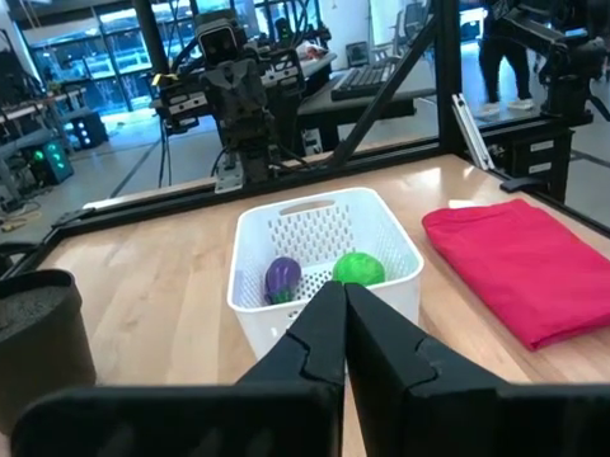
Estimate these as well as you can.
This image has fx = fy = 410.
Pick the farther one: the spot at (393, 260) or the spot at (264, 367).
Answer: spot at (393, 260)
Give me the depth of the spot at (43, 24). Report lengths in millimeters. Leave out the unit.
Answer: 4176
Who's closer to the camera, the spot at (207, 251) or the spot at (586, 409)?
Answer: spot at (586, 409)
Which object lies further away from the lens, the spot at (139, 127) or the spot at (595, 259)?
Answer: spot at (139, 127)
